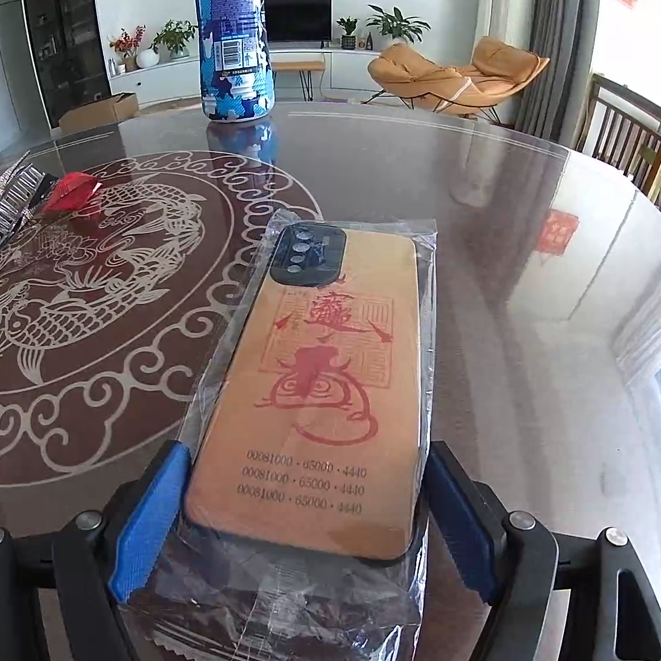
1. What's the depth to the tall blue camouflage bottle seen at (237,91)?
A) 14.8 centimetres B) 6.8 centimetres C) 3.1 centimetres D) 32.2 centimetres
D)
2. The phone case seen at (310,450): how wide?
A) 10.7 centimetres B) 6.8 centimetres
B)
